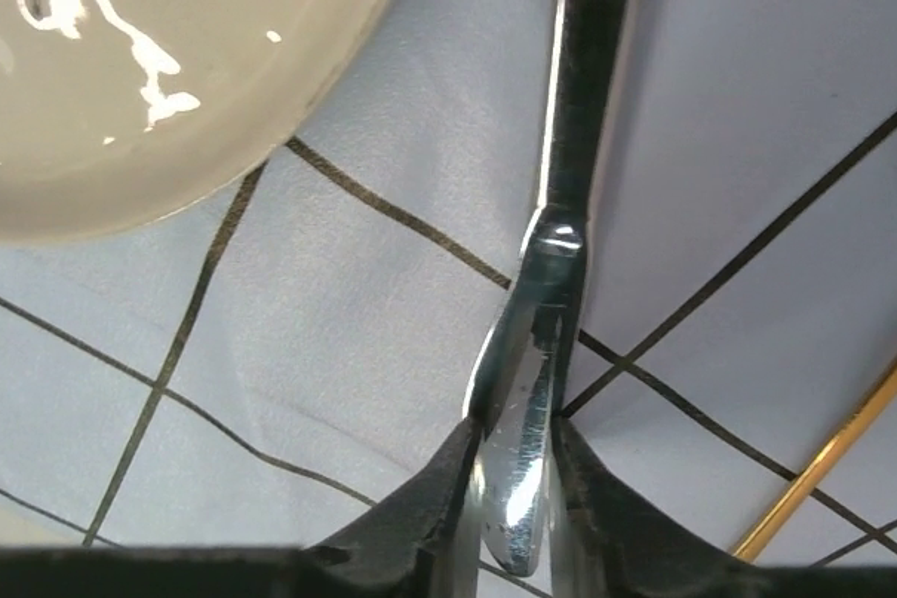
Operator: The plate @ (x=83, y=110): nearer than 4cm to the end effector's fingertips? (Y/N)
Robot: N
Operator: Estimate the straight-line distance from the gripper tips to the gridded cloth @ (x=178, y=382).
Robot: 8.6cm
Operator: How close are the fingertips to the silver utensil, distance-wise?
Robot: 1.3cm
